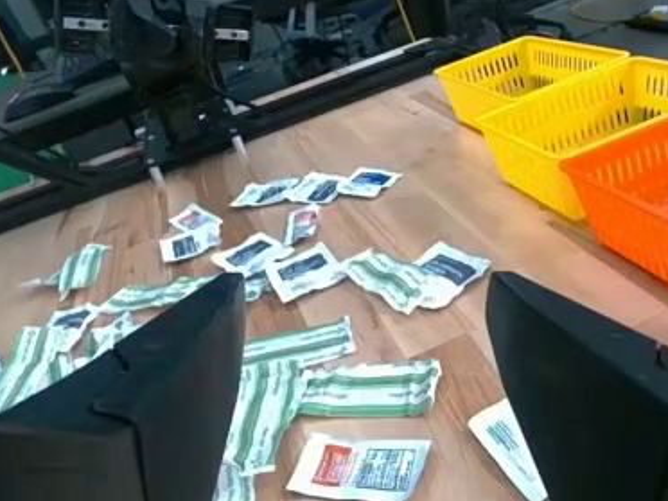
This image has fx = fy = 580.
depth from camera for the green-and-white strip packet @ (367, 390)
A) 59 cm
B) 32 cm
B) 32 cm

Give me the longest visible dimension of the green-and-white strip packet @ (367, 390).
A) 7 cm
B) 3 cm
A) 7 cm

